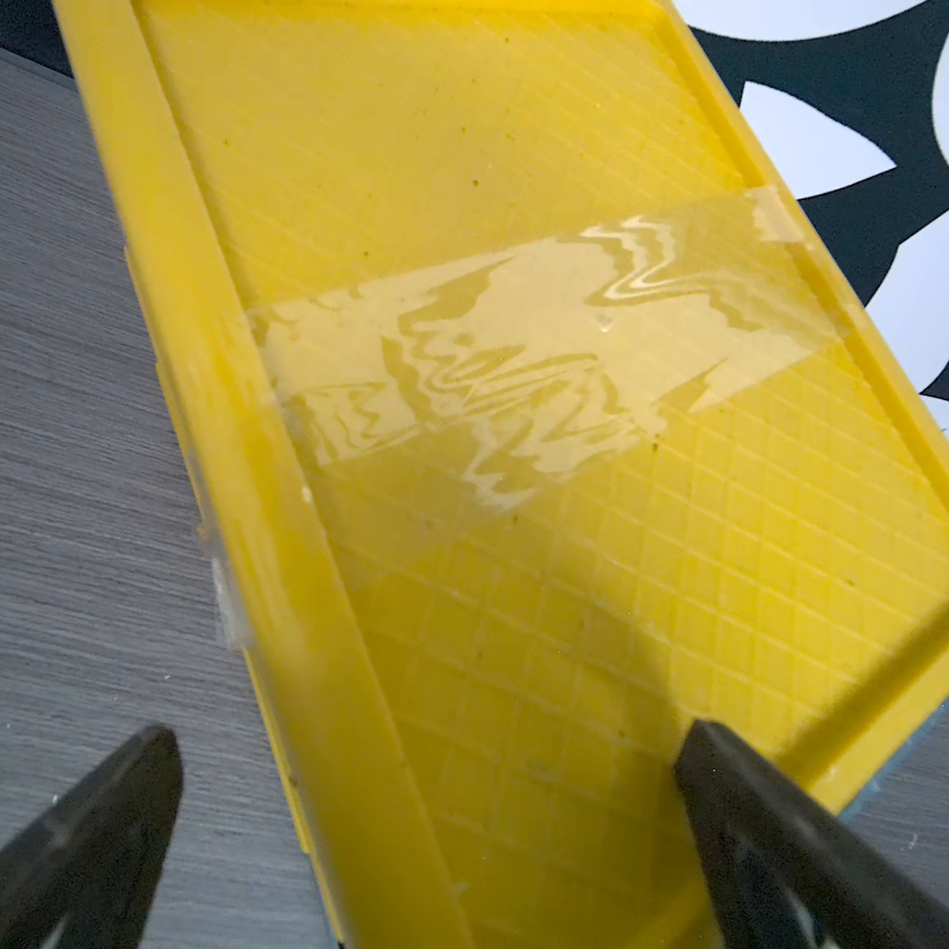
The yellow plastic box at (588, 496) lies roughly 5.7 centimetres from the fingertips.
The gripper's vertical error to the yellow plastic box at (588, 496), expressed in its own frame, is 3.3 centimetres up.
